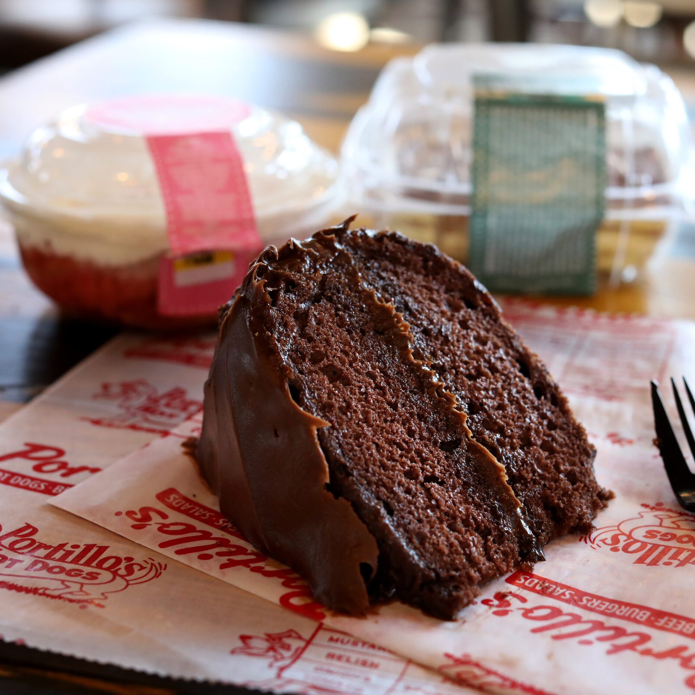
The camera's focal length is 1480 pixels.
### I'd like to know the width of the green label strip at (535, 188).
0.052 metres

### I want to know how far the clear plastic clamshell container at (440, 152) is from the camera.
0.599 metres

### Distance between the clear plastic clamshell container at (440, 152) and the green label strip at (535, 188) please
0.043 metres

